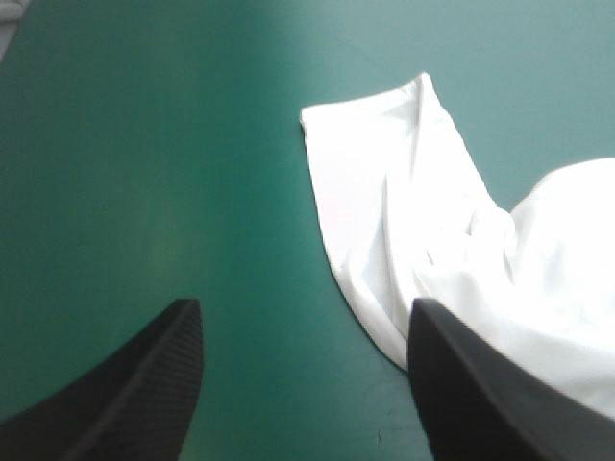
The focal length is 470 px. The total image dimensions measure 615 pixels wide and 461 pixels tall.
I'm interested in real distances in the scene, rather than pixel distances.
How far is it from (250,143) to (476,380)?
361 millimetres

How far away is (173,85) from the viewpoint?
0.475 m

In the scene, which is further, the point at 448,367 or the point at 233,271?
the point at 233,271

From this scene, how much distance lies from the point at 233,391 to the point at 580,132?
336 millimetres

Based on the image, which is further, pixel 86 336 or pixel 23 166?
pixel 23 166

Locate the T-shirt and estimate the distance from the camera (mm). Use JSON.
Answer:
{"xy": [442, 260], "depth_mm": 340}

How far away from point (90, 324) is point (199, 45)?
308 mm

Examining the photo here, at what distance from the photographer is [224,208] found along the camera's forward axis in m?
0.385

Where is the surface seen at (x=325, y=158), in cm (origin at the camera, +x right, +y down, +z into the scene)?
(1.8, -4.1, 40.2)

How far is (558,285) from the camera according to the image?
12.64 inches

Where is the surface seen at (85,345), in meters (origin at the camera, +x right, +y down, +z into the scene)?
(-0.150, 0.096, 0.331)

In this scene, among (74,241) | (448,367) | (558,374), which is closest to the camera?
(448,367)

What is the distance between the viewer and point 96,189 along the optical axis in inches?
16.11

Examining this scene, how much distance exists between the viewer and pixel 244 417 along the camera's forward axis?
294mm

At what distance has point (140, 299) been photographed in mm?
346

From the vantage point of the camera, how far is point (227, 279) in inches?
13.71

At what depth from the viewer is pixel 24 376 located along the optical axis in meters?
0.322

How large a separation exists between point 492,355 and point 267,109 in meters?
0.381
